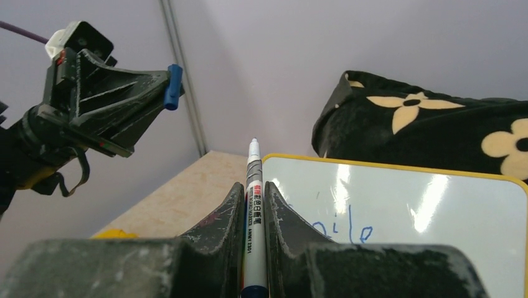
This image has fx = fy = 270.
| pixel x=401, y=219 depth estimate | 0.354 metres |
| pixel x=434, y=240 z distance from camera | 0.336 metres |
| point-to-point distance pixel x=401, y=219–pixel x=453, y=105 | 0.295 metres |
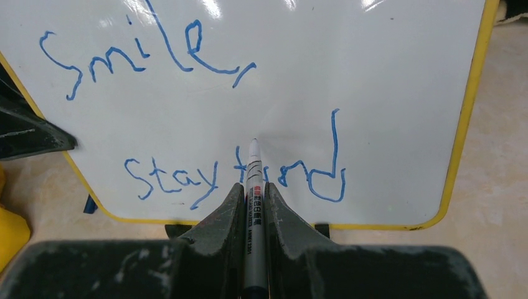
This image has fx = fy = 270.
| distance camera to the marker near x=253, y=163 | 0.168 metres |
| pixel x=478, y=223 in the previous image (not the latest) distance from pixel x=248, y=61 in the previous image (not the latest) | 0.675 metres |
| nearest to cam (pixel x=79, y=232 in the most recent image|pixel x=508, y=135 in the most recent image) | pixel x=508, y=135 in the most recent image |
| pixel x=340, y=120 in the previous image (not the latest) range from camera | 0.597 metres |
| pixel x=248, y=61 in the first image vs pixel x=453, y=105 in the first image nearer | pixel x=453, y=105 in the first image |
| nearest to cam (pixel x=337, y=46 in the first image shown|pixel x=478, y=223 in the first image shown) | pixel x=478, y=223 in the first image shown |
